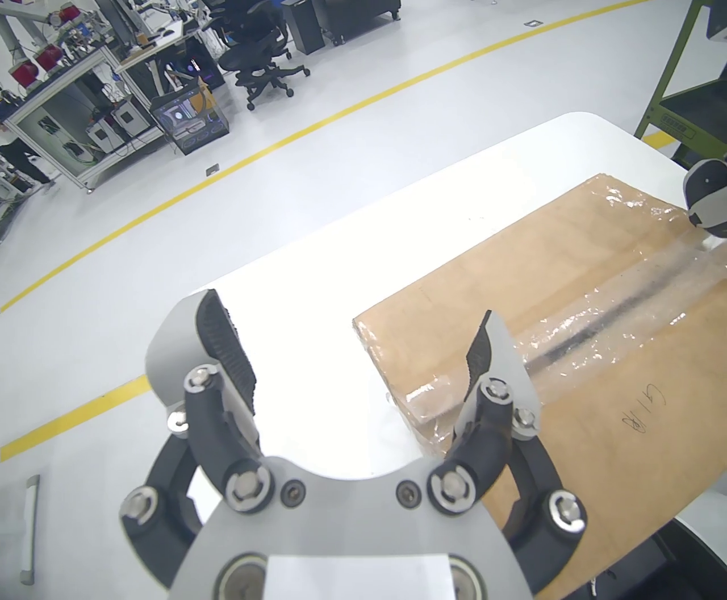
Query: In three-dimensional space, how far apart are pixel (508, 507) and pixel (310, 33)? [cm]
Result: 406 cm
Query: In three-dimensional space, how far apart are pixel (161, 387) and pixel (80, 227)? [cm]
Result: 334 cm
Query: In three-dimensional space, how far apart are pixel (611, 206) and pixel (411, 185)? [cm]
Result: 38 cm
Query: Does pixel (411, 185) appear deeper in the image than pixel (80, 227)? (yes/no)
Result: no
Query: the camera and pixel (161, 387) more than 4.1 cm apart? (yes/no)
Result: yes
Query: What's the depth of pixel (611, 206) in this frame? [cm]
Result: 25 cm
Query: How far does pixel (508, 507) lie from the point of view of this shot? [cm]
Result: 17 cm
Query: Which has the larger depth value, pixel (364, 589) or pixel (310, 33)?
Result: pixel (310, 33)
